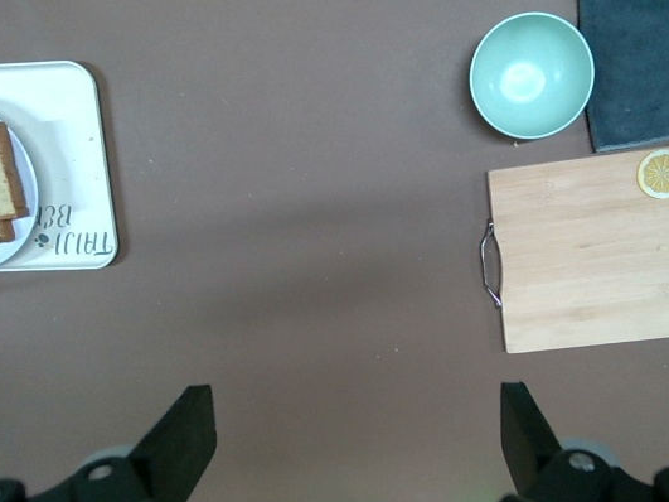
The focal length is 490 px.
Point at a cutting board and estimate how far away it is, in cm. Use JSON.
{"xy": [599, 255], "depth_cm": 59.3}
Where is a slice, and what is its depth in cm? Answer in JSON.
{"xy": [5, 202], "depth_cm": 60.1}
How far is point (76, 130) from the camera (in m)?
0.612
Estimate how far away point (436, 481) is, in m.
0.668
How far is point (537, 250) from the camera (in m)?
0.597
